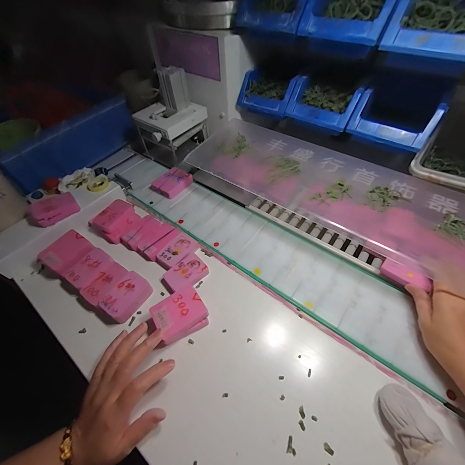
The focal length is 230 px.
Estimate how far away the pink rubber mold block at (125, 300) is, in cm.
37.2
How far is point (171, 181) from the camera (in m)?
0.525
